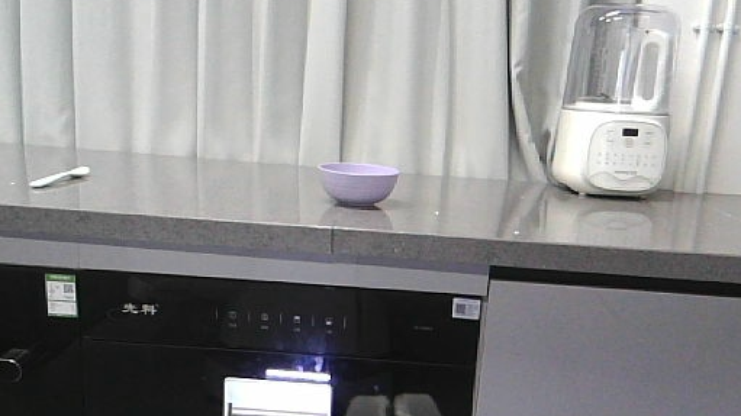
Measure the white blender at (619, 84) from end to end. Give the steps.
True size ≈ 36.4 cm
Edges: (604, 193), (631, 5)
Apparent size = √((631 - 604)² + (193 - 5)²) = 190 px
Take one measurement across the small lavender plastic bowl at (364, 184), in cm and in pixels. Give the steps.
True size ≈ 11.4 cm
Edges: (324, 184), (395, 184)
Apparent size = 395 - 324 = 71 px
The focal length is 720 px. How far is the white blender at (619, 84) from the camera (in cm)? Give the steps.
Depth = focal length × true size / apparent size = 720 × 36.4 / 190 = 137.9 cm
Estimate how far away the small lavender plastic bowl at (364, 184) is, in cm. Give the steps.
Depth = focal length × true size / apparent size = 720 × 11.4 / 71 = 115.6 cm
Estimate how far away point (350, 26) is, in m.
1.58
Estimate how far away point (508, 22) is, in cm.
156.6
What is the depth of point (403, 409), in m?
0.11
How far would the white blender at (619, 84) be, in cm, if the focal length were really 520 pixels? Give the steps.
Depth = focal length × true size / apparent size = 520 × 36.4 / 190 = 99.6 cm
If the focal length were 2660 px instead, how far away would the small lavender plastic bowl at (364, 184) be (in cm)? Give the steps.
Depth = focal length × true size / apparent size = 2660 × 11.4 / 71 = 427.1 cm
